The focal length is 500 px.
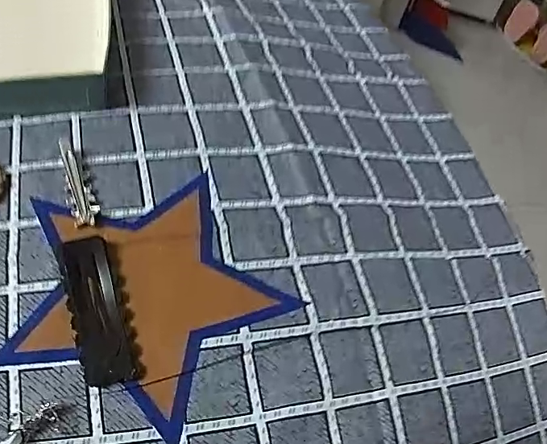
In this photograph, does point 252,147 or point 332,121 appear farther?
point 332,121

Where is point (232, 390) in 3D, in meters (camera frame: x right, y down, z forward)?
(-0.019, 0.082, 0.234)

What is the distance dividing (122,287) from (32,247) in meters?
0.056

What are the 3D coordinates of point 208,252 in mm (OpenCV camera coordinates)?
(-36, 17, 274)

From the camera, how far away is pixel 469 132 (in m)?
1.447

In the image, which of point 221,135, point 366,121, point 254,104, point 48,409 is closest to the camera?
point 48,409

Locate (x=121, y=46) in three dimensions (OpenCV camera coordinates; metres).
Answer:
(-0.110, -0.145, 0.368)

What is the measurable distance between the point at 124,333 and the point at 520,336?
0.260 meters

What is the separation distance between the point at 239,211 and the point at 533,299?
0.222 m

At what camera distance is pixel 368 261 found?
303mm

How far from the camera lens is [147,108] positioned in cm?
33.0

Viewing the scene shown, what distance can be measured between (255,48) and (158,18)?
0.087 m

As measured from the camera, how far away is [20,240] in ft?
0.813

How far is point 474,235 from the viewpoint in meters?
0.348

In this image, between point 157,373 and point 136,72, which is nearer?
point 157,373

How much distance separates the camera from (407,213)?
339 millimetres

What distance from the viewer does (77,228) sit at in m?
0.261

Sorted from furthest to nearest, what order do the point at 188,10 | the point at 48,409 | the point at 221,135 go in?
the point at 188,10
the point at 221,135
the point at 48,409

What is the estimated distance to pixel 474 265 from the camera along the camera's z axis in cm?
33.0

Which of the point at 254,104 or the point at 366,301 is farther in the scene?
the point at 254,104

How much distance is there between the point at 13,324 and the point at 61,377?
0.039 meters

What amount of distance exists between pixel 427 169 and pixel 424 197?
0.103 ft

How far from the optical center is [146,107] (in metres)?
0.330
